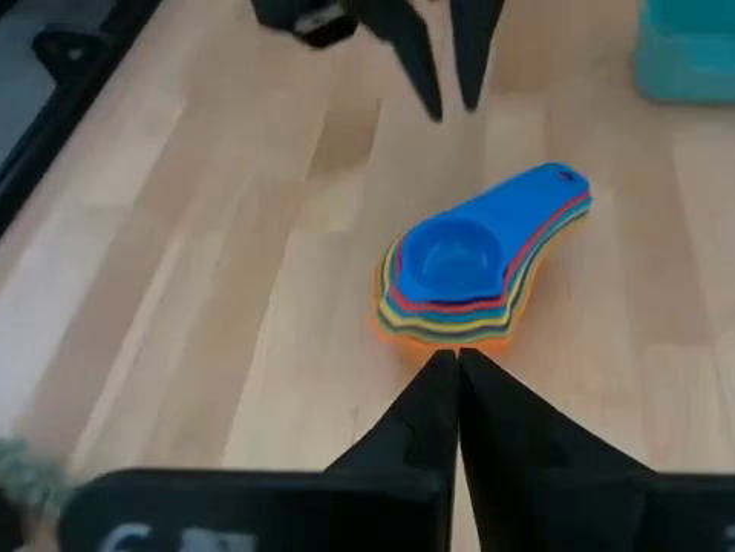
In terms of depth, which comes first from the camera: pixel (293, 247) or pixel (574, 59)? pixel (293, 247)
How much distance separates the camera from pixel (567, 313)? 304 millimeters
Tell me if pixel (418, 281) is nearer to the camera than 400 millimeters. yep
How far is pixel (333, 26) from me, looking through this camera? 314 millimeters
Roughly how far is pixel (293, 247) from pixel (333, 26) in the actual scene? 149 millimeters
Say whether pixel (498, 428) sits closer to the lens than pixel (444, 55) does. yep
